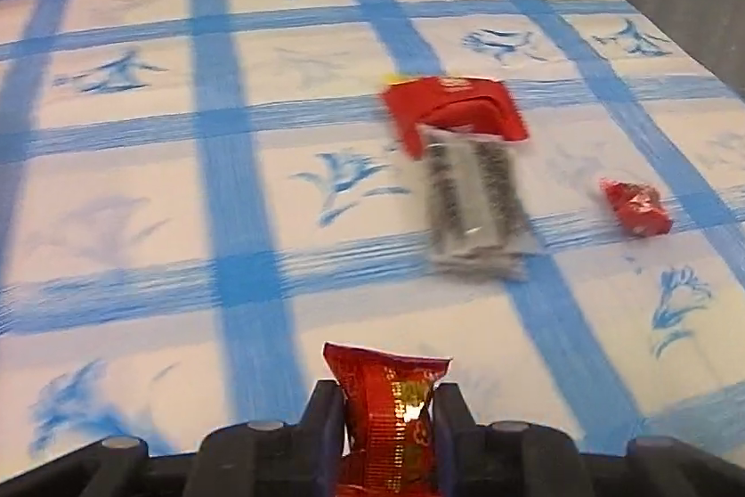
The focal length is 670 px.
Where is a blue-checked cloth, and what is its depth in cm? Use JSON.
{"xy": [266, 170], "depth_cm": 30.8}
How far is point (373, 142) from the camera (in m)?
0.331
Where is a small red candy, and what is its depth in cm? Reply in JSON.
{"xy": [635, 206], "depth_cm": 28.9}
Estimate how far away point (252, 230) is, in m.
0.278
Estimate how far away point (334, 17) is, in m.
0.421
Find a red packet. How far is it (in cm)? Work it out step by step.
Position in the image: (453, 109)
Edges: (392, 122), (514, 102)
Apparent size = √((514 - 392)² + (122 - 102)²) = 124 px
Real size ≈ 6.4 cm
Distance = focal length · real size / apparent size = 670 · 6.4 / 124 = 34.6 cm
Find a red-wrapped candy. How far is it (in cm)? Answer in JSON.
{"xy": [390, 428], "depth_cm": 13.4}
